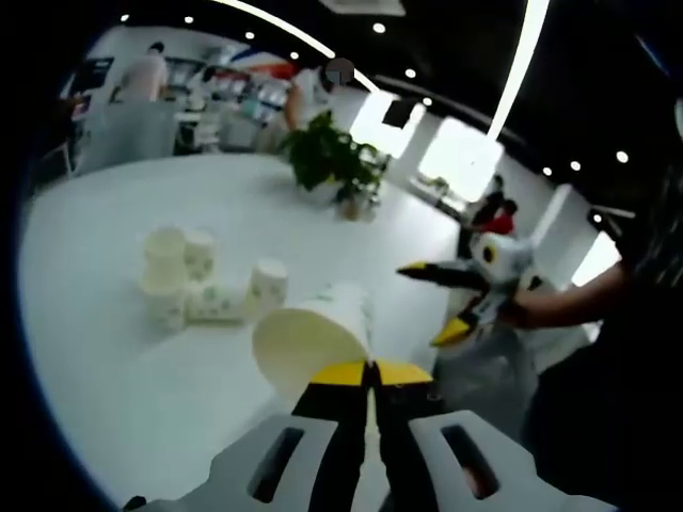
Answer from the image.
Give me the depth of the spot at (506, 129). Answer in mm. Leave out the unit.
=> 3421
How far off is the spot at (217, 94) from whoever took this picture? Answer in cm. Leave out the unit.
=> 269.9
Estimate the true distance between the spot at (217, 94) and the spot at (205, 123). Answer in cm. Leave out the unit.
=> 232.8
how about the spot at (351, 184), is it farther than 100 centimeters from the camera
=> no
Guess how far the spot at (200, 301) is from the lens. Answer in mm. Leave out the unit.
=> 237
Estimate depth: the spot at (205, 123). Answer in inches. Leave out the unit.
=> 63.2
